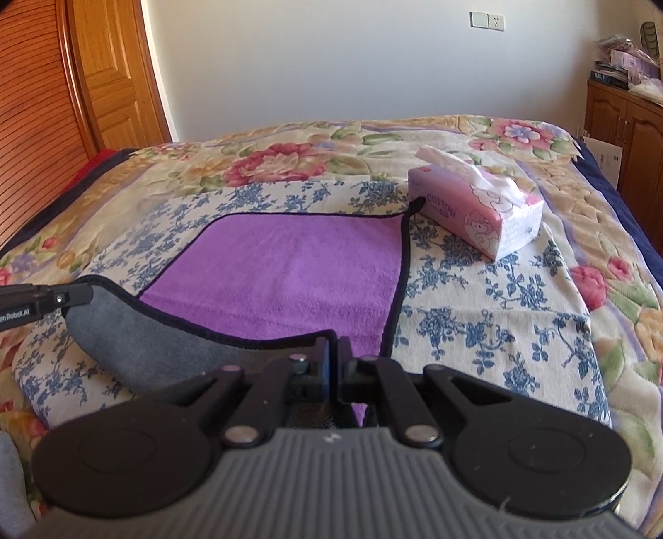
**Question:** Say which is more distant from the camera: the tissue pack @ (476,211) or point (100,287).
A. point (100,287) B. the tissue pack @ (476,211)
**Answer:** B.

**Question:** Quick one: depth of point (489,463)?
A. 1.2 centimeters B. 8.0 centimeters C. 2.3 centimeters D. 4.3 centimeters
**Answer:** D.

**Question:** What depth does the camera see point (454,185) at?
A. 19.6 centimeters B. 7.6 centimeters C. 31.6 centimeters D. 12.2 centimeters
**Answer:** C.

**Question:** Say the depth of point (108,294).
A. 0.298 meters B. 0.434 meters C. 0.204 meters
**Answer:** C.

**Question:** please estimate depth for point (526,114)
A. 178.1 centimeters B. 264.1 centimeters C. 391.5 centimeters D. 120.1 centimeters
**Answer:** D.

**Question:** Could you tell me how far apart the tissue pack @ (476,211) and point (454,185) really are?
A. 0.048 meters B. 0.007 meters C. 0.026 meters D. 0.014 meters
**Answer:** A.

